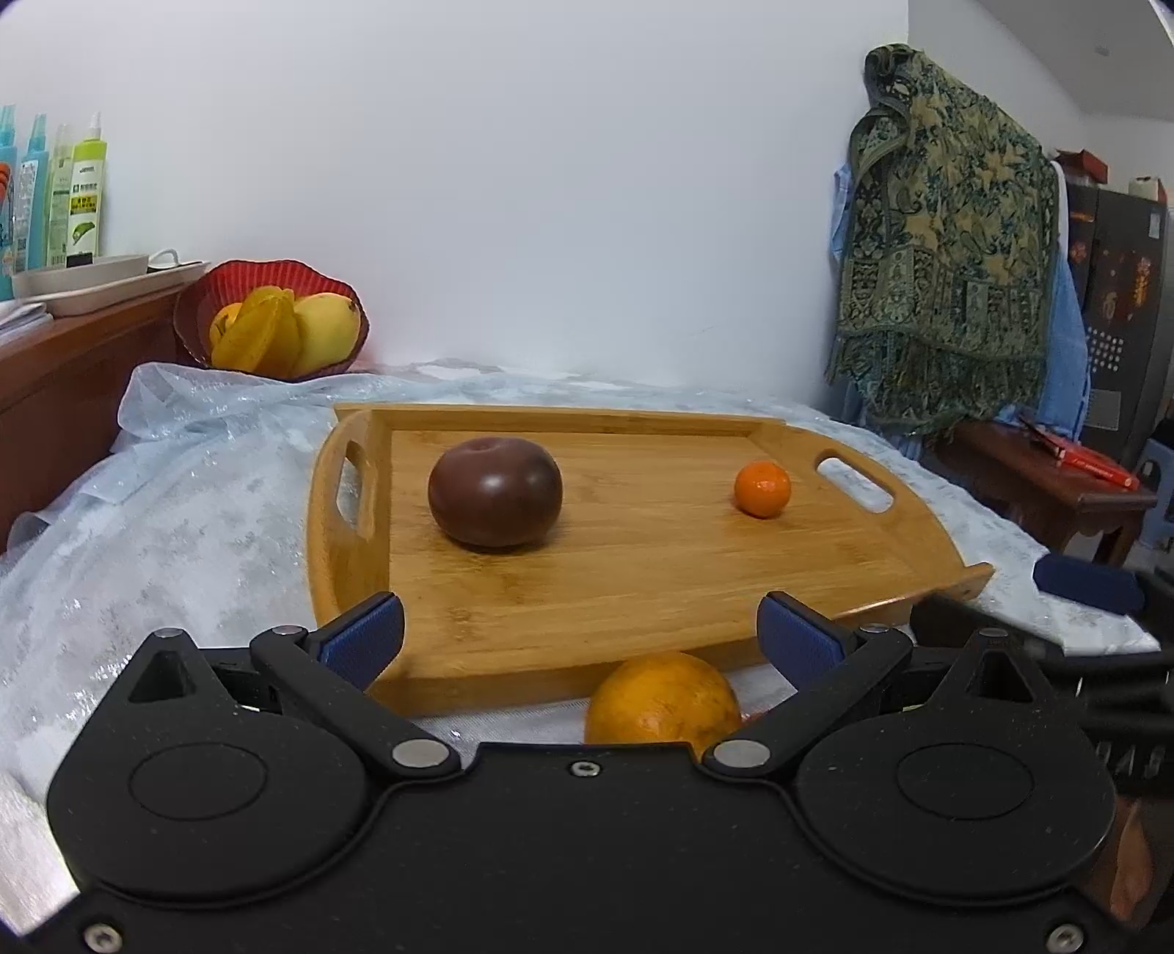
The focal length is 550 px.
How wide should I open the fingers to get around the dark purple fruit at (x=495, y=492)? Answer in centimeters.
about 7 centimeters
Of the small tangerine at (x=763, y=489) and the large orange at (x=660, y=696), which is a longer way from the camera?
the small tangerine
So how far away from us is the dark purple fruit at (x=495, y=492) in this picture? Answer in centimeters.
about 25 centimeters
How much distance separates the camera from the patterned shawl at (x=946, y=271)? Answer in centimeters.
about 73 centimeters
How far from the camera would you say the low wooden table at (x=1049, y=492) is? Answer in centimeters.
about 54 centimeters
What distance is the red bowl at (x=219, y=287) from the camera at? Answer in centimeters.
about 50 centimeters
